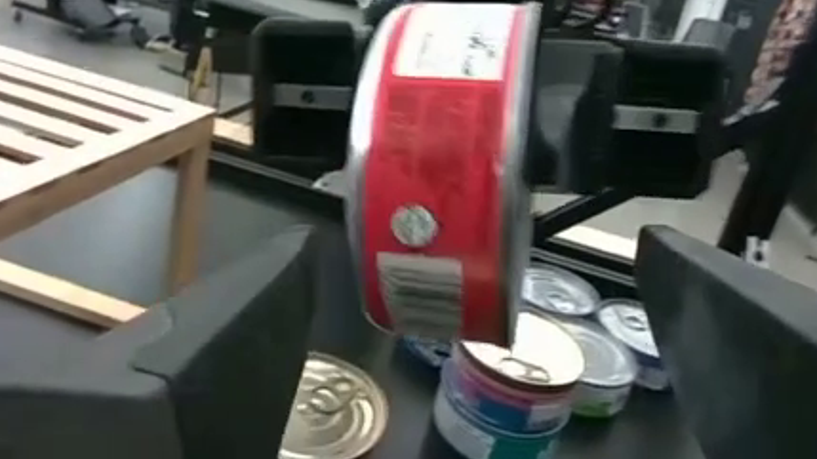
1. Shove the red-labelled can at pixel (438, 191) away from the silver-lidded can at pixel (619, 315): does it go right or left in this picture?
Left.
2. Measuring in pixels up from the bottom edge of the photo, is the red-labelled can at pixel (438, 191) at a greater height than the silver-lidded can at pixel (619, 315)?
Yes.
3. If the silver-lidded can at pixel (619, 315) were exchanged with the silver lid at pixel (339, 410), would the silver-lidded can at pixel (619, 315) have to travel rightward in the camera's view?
No.
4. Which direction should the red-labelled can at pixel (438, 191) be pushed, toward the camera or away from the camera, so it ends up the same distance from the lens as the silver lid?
Away from the camera.
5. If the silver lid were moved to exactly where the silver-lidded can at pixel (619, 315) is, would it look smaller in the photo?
Yes.
